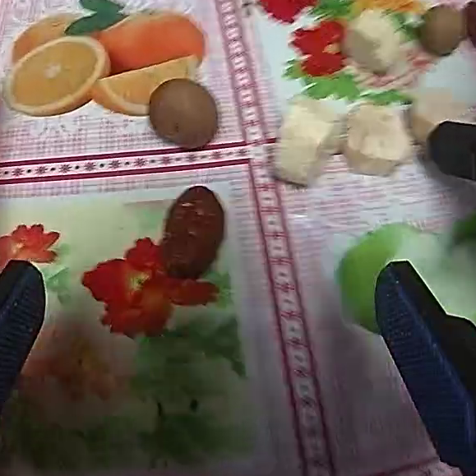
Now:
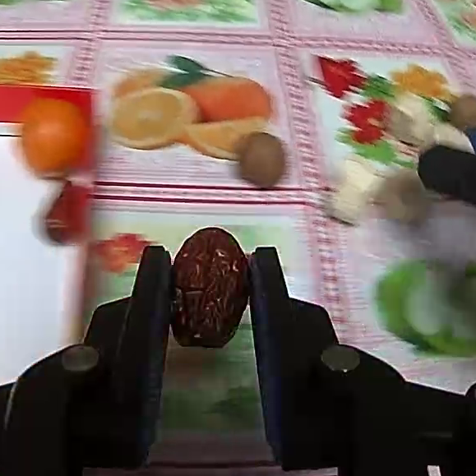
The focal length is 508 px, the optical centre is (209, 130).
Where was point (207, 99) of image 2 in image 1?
[124, 44]
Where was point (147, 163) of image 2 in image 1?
[52, 132]
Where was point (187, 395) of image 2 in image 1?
[108, 427]
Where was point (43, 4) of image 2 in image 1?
out of view
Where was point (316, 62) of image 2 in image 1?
out of view
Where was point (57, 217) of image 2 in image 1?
out of view
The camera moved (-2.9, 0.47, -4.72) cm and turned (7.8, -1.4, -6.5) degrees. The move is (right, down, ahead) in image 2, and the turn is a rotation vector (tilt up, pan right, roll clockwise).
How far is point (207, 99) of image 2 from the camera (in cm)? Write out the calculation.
In image 1: (124, 44)
Lens distortion: small
Corrected for the turn = (124, 44) rotated by (-7.8, 1.4, 6.5) degrees = (144, 106)
Shift in x = 144 − 207 = -63 px
Pixels from centre = 144 − 209 = -65 px
Depth = (focal length × move right − pixels from centre × move ahead) ÷ shift = (508 × (-2.9) − (-65) × (-4.72)) ÷ (-63) = (-1473.2 − 306.8) ÷ (-63) = -1780 ÷ (-63) = 28.3 cm
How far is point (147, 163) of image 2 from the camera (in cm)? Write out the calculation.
In image 1: (52, 132)
Lens distortion: too large to triangulate
Depth ≈ 24.0 cm
